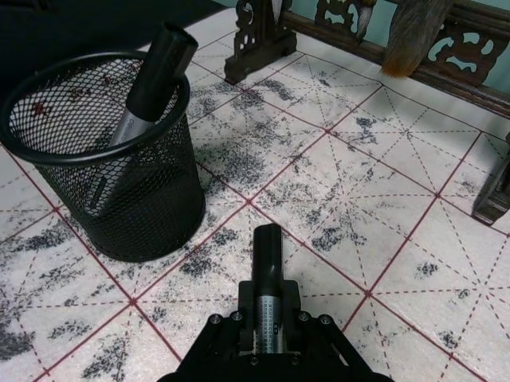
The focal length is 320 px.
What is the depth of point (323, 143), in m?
0.267
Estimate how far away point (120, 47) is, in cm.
37.4
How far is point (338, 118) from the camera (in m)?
0.287
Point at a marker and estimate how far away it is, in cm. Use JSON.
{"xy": [268, 271], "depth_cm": 16.2}
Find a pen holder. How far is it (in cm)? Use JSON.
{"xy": [136, 207], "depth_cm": 16.7}
